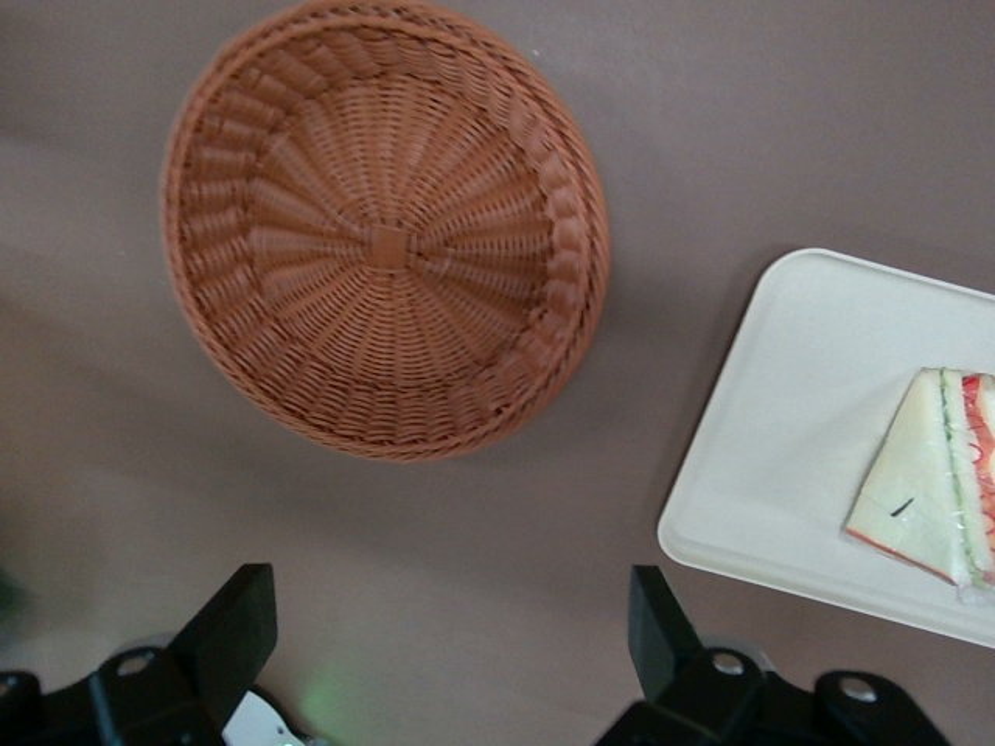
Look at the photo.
What is the depth gap between the gripper fingertips and the tray at pixel (837, 333), along the approach direction only? Use a full sentence.
The forward distance from the fingertips along the gripper's axis to the tray at pixel (837, 333) is 10.5in.
For pointing straight at the basket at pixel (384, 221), is the needed shift up or down in the camera frame? Use a full sentence.
From the wrist cam's viewpoint, getting the tool on the basket means going up.
For alignment with the tray at pixel (837, 333), how should the TCP move sideways and vertically in the tool frame? Use a full sentence.
To line the gripper up with the tray at pixel (837, 333), it should move 9.8in right and 1.7in up.
What is the forward (approach-axis) distance from the jaw tips to the basket? Use a full sentence.
Counting only the direction the gripper points, the basket is ahead of the jaw tips by 11.0in.
The basket left of the gripper? Write 1 for yes and 0 for no.
1
